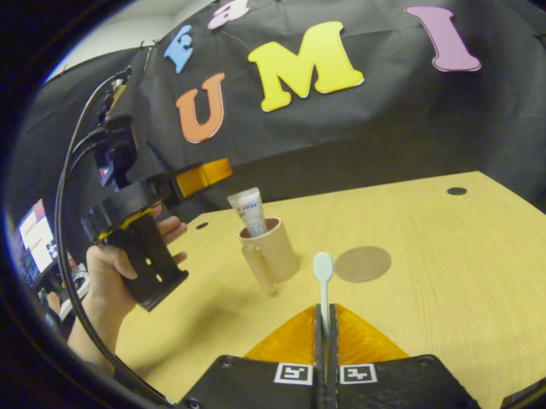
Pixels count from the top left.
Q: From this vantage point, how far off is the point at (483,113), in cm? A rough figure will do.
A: Approx. 34 cm
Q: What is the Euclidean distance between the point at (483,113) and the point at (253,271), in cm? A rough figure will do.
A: Approx. 74 cm
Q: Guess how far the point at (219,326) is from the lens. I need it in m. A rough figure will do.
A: Approx. 0.27 m
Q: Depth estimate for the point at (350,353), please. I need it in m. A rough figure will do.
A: Approx. 0.07 m
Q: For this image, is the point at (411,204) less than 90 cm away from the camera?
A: Yes
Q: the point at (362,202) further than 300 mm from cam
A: Yes
